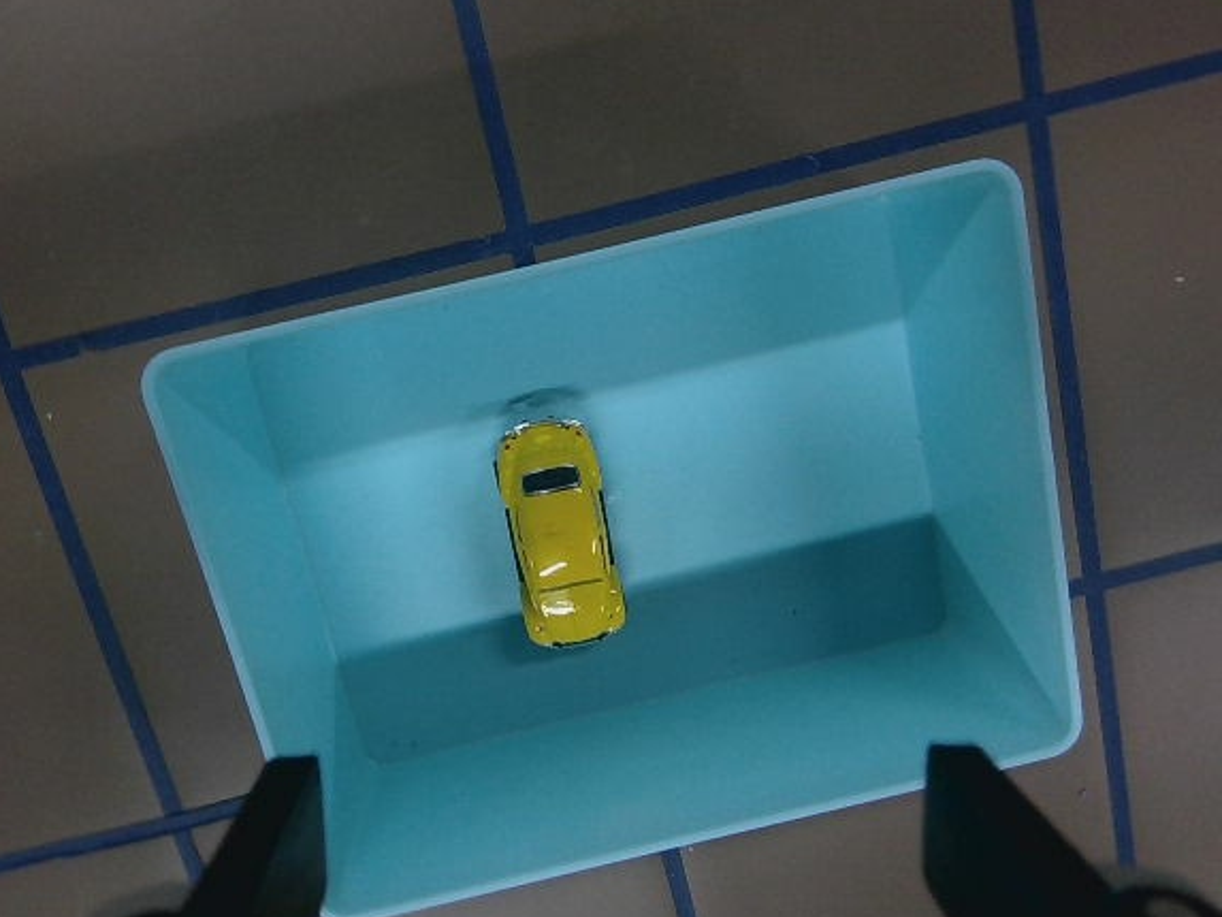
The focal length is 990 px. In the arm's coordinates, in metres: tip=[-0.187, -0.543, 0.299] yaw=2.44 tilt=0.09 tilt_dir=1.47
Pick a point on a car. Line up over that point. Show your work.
Car: pixel (547, 468)
Going straight down, the gripper lands at: (539, 440)
Error right in the picture ≈ 0.002 m
Error up in the picture ≈ -0.012 m
Picture right, in the arm's axes = (cos(yaw), sin(yaw)) = (cos(2.44), sin(2.44)) = (-0.764, 0.645)
Picture up, in the arm's axes = (-sin(yaw), cos(yaw)) = (-0.645, -0.764)
Move = error right × picture right + error up × picture up = 0.002 × (-0.764, 0.645) + (-0.012) × (-0.645, -0.764) = (0.006, 0.010) m
Target = tip + move = (-0.187, -0.543) + (0.006, 0.010) = (-0.181, -0.533) m
Distance to move = √(0.006² + 0.010²) = 0.012 m
Lined up to begin with (within 0.02 m)? 0.012 < 0.02, so yes
